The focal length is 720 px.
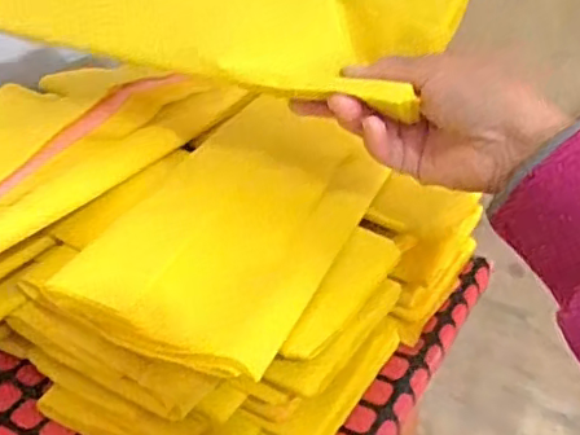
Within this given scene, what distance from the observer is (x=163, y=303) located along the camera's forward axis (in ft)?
1.241

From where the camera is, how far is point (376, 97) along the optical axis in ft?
1.313

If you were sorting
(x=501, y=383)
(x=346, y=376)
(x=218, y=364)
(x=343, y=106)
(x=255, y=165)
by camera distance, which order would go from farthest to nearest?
(x=501, y=383), (x=255, y=165), (x=346, y=376), (x=343, y=106), (x=218, y=364)

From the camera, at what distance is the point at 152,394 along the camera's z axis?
1.259ft

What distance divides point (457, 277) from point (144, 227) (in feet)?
0.851

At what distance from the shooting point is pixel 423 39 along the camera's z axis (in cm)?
40.6

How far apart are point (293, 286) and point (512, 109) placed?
0.149m

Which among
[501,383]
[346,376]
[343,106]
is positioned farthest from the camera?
[501,383]

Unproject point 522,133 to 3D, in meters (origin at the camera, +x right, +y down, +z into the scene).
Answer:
(0.116, -0.042, 0.365)

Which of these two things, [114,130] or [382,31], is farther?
[114,130]

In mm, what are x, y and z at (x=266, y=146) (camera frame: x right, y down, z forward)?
(-17, -49, 504)

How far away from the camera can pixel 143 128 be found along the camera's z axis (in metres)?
0.509

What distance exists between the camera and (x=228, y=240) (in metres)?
0.430

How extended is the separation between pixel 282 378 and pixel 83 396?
13.1cm

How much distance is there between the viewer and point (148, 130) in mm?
510

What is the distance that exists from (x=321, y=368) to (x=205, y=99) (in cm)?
24.7

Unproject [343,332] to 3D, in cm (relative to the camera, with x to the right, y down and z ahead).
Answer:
(3.0, 6.3, 40.2)

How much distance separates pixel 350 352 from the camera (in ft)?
1.355

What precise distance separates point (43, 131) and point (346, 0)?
23.8 cm

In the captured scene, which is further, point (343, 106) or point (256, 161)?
point (256, 161)

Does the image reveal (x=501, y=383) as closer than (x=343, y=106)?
No

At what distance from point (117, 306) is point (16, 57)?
0.474 meters

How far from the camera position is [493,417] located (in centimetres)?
97.2
